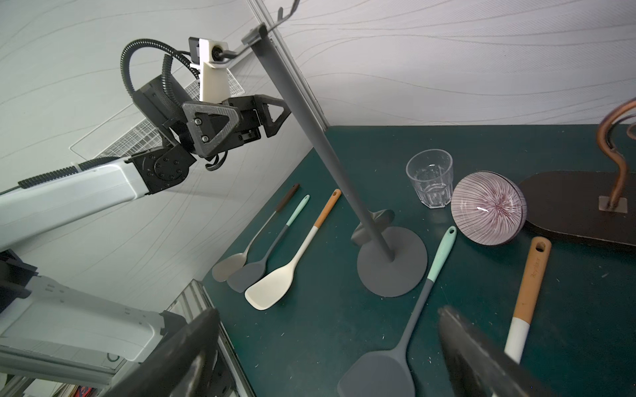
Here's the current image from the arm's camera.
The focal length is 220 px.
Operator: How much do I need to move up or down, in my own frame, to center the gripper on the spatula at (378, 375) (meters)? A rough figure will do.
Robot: 0.29 meters down
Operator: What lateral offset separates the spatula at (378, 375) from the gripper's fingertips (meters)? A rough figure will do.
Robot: 0.08 meters right
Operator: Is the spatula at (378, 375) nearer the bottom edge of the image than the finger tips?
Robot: Yes
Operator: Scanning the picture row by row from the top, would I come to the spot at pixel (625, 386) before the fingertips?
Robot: No
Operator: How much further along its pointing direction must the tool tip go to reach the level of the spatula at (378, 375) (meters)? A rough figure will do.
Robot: About 0.13 meters
